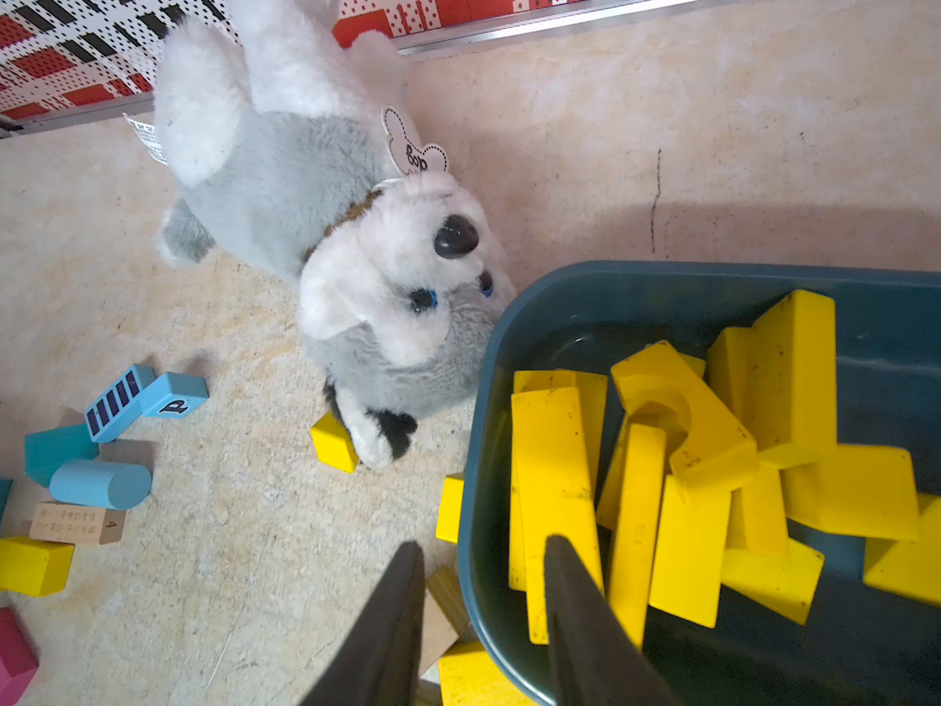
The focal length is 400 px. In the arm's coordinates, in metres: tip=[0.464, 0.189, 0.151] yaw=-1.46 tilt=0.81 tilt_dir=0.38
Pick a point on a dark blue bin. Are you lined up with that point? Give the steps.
Dark blue bin: at (644, 276)
Where the gripper would land if it went straight down: (528, 537)
Gap right in the image ≈ 0.054 m
Gap up in the image ≈ 0.100 m
Image right, in the arm's axes = (cos(yaw), sin(yaw)) = (cos(-1.46), sin(-1.46)) = (0.111, -0.994)
Image up, in the arm's axes = (-sin(yaw), cos(yaw)) = (0.994, 0.111)
Move = gap right × image right + gap up × image up = 0.054 × (0.111, -0.994) + 0.100 × (0.994, 0.111) = (0.105, -0.043) m
Target = tip + move = (0.464, 0.189) + (0.105, -0.043) = (0.569, 0.146) m
Distance to move = √(0.105² + (-0.043)²) = 0.113 m
Lined up (within 0.02 m)? 0.113 ≥ 0.02, so no
